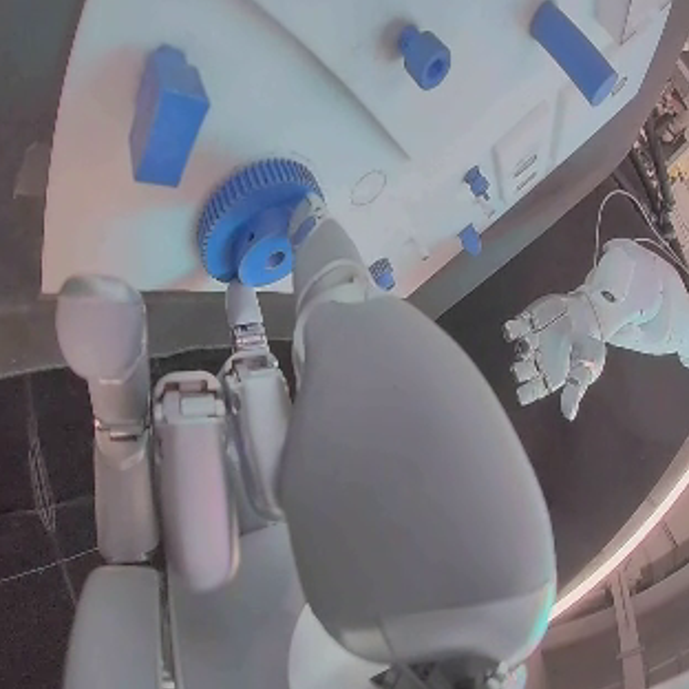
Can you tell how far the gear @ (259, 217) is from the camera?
About 4.4 in.
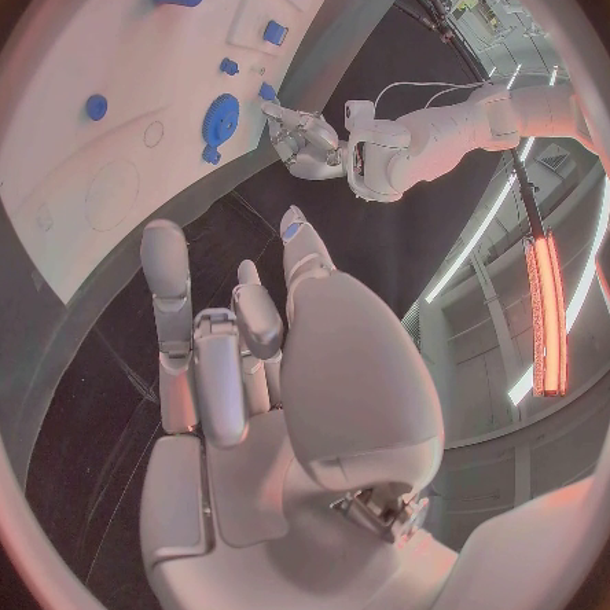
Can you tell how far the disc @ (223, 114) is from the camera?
About 6.4 in.
